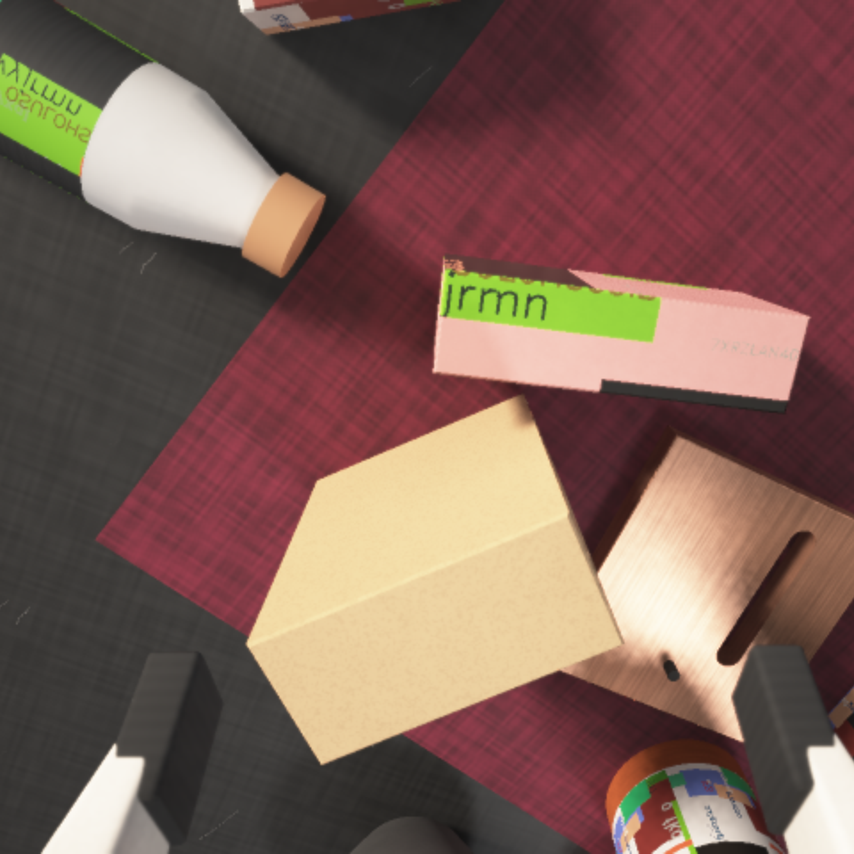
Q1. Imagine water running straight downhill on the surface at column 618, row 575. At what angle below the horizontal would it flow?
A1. ~0 degrees

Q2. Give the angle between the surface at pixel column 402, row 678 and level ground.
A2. ~0 degrees

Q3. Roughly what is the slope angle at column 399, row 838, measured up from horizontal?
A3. ~63 degrees

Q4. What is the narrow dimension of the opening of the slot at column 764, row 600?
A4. ~1.1 cm

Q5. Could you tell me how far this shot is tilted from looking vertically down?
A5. ~18 degrees

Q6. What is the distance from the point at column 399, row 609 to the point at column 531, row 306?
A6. ~9.4 cm

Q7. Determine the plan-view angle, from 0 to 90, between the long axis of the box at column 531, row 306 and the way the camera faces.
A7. ~88 degrees

